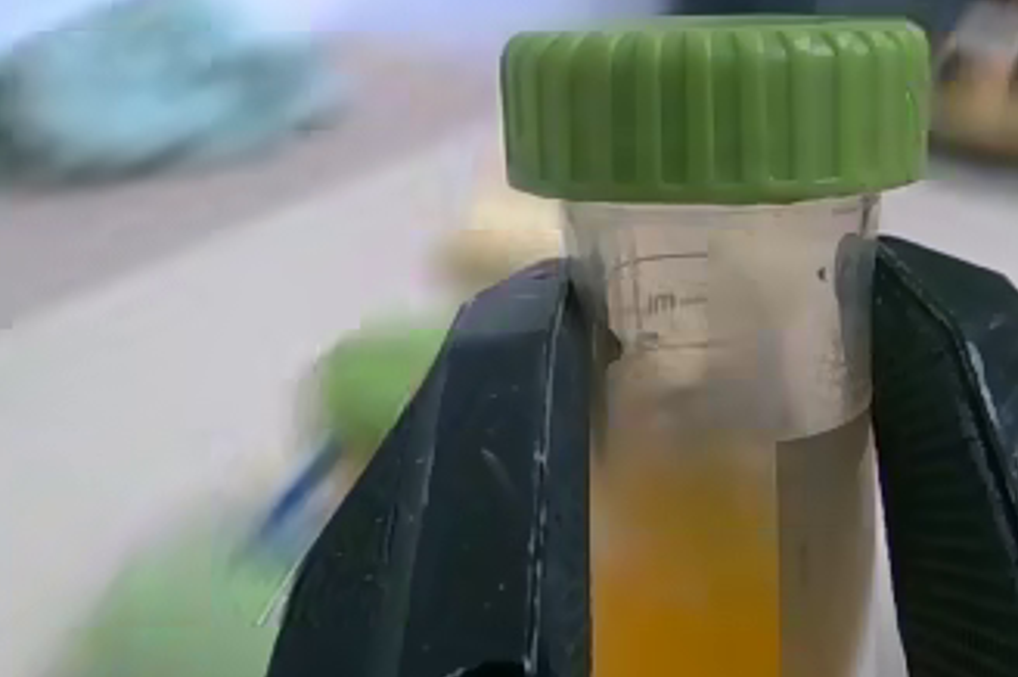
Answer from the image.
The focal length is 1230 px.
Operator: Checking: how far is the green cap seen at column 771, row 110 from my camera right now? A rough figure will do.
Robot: 0.08 meters
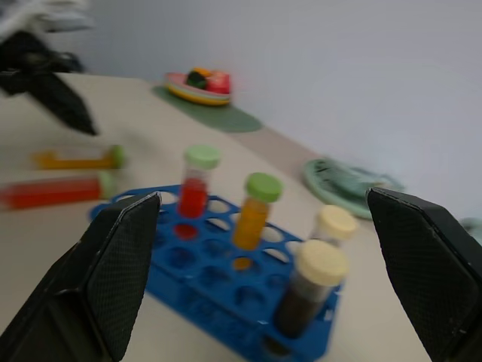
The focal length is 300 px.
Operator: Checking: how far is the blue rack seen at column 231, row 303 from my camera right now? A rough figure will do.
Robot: 0.23 meters
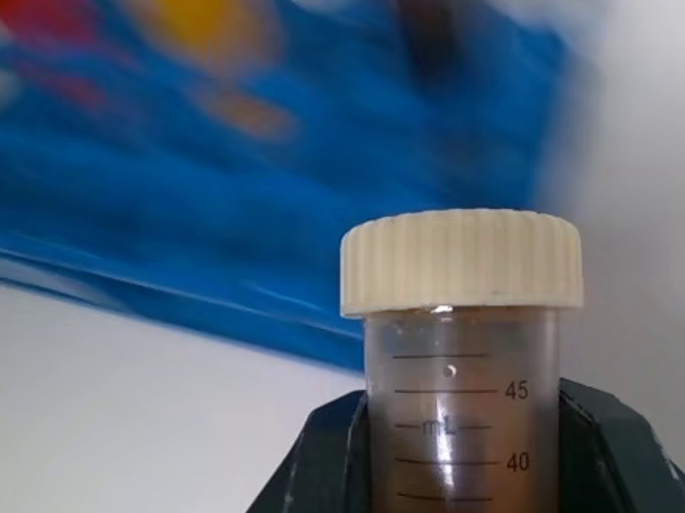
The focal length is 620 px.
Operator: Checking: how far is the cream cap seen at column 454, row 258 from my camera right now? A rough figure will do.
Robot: 0.08 meters
